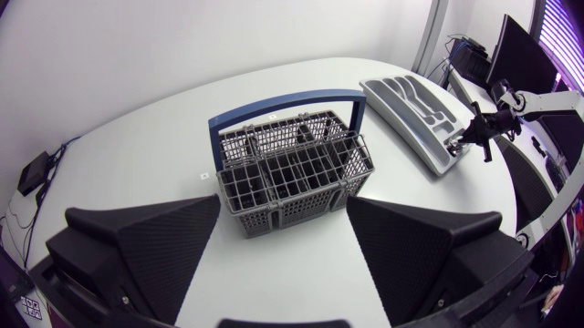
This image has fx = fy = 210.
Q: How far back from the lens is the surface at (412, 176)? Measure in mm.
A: 420 mm
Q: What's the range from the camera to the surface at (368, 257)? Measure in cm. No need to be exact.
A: 8 cm
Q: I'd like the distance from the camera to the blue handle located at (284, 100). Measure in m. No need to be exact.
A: 0.23 m
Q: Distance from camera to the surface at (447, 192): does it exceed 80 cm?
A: no
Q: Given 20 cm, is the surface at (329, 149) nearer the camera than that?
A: no
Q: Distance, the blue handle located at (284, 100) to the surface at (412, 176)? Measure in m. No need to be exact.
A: 0.38 m
